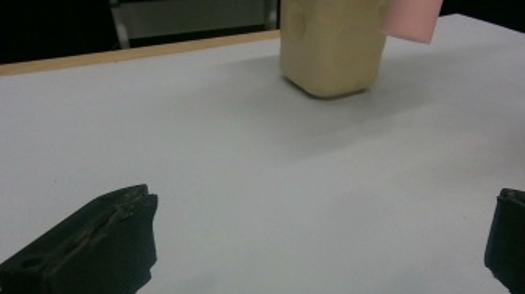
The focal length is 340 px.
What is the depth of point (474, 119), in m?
0.314
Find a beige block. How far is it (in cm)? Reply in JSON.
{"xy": [332, 47], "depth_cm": 28.9}
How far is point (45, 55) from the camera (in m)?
1.441
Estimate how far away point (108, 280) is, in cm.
6.9
